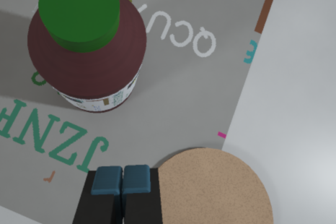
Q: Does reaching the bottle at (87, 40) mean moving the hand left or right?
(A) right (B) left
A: B
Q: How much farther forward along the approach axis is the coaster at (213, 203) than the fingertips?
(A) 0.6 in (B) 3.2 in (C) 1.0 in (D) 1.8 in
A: B
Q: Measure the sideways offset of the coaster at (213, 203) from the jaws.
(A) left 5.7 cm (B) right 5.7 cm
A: B
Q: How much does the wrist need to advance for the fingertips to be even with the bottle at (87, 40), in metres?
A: 0.011 m
